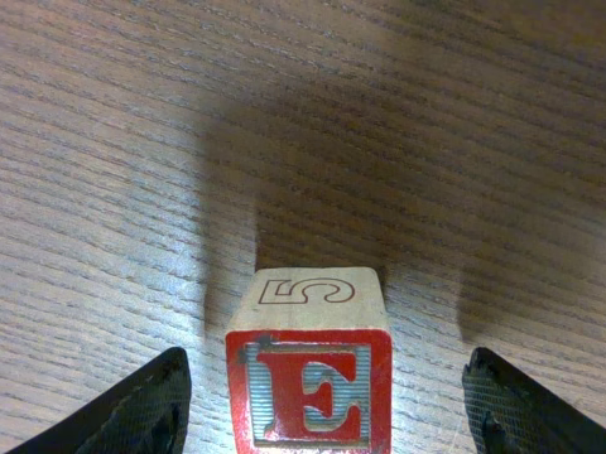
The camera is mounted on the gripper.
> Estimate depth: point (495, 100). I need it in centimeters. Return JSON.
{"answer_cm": 8.7}
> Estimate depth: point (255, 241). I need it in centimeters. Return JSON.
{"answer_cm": 10.1}
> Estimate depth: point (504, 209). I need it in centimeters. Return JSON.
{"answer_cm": 9.3}
